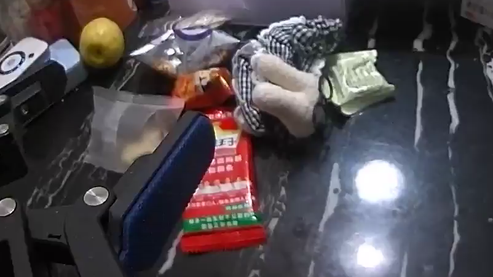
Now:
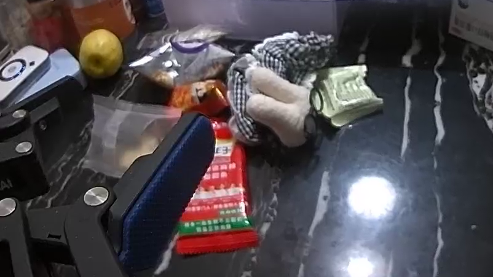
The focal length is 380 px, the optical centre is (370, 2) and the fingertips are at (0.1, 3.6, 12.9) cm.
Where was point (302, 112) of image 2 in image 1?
[310, 100]
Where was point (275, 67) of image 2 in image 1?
[281, 53]
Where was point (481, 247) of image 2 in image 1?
out of view
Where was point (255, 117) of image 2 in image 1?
[261, 107]
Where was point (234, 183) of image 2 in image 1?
[241, 176]
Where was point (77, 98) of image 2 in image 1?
[76, 90]
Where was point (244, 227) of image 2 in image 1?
[251, 223]
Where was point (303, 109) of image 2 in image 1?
[312, 97]
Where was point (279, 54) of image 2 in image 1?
[285, 39]
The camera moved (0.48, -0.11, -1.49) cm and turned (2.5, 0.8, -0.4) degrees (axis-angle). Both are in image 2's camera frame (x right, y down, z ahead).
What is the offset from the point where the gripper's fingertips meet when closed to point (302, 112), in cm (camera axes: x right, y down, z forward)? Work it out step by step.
In image 1: (310, 100)
Lens distortion: small
Without the rotation = (310, 100) rotated by (-2.5, -0.8, 0.4) degrees = (303, 118)
Shift in y = 118 - 112 = 6 px, too small to triangulate
Depth: about 27.8 cm
Right of the camera: about -5.2 cm
Down from the camera: about 8.4 cm
From the fingertips = (right, down, depth) - fingertips = (-5.2, 8.4, 27.8) - (0.1, 3.6, 12.9) = (-5.3, 4.8, 14.9) cm
Between the fingers? no
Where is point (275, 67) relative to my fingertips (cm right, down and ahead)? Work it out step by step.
In image 1: (281, 53)
Lens distortion: small
Without the rotation = (281, 53) rotated by (-2.5, -0.8, 0.4) degrees = (274, 70)
Shift in y = 70 - 67 = 3 px, too small to triangulate
Depth: about 31.1 cm
Right of the camera: about -8.1 cm
Down from the camera: about 5.5 cm
From the fingertips = (right, down, depth) - fingertips = (-8.1, 5.5, 31.1) - (0.1, 3.6, 12.9) = (-8.2, 1.9, 18.2) cm
Between the fingers? no
